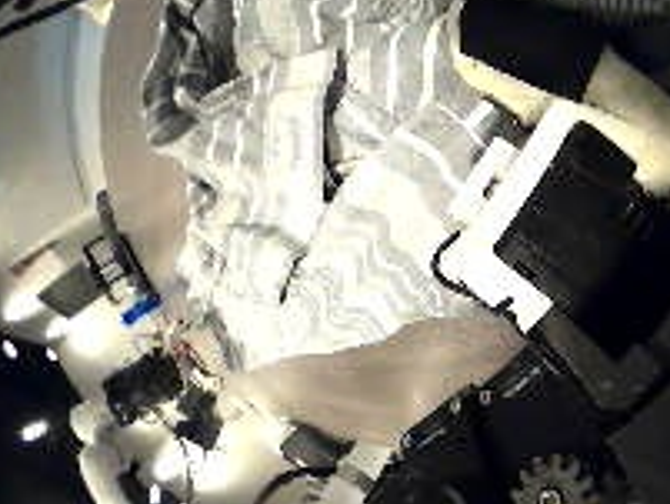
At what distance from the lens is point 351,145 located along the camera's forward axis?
0.150 metres

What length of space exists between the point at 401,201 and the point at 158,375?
0.462 m

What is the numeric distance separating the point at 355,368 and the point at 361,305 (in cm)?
12.9

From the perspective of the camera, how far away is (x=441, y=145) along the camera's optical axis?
109 mm

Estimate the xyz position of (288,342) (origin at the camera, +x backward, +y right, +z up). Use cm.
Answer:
(-30.8, -6.1, -11.2)

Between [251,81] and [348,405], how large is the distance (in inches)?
16.90

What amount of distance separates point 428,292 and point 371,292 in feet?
0.150

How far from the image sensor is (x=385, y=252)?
0.532 feet

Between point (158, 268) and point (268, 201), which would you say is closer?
point (268, 201)

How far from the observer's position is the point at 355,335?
0.222m

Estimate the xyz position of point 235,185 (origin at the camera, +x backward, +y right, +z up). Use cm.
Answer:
(-24.3, -10.1, 6.6)

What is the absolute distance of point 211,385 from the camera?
15.46 inches

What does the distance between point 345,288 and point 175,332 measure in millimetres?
374

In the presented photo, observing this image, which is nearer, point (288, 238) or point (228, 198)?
point (288, 238)

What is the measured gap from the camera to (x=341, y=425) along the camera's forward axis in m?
0.445

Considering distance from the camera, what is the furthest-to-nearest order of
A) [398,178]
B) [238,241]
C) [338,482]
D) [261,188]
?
[338,482]
[238,241]
[261,188]
[398,178]

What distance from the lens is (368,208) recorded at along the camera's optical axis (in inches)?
6.11

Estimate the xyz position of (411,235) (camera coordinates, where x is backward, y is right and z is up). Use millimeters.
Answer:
(-144, 45, 10)

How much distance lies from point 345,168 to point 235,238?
0.161m

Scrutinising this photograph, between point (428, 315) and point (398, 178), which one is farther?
point (428, 315)

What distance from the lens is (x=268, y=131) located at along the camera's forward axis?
0.587 feet

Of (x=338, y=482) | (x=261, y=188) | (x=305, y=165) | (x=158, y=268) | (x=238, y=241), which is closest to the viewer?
(x=305, y=165)

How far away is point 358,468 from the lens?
1.580 ft
